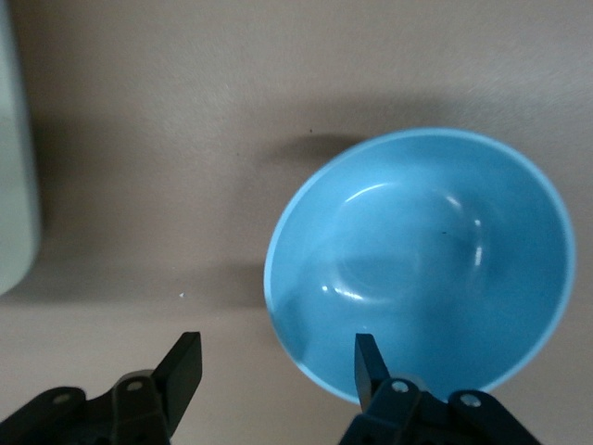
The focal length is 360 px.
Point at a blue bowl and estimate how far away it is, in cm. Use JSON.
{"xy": [417, 268], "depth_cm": 20.1}
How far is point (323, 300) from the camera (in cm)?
19.5
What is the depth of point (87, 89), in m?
0.180
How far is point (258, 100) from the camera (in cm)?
18.3
